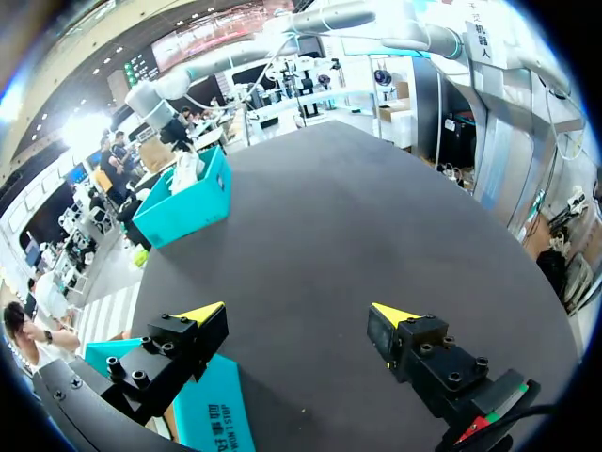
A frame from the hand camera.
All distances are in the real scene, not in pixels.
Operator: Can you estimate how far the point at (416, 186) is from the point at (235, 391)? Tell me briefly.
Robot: 59.6 cm or so.
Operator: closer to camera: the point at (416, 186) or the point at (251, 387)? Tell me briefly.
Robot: The point at (251, 387) is closer.
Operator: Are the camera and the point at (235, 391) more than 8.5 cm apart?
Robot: yes
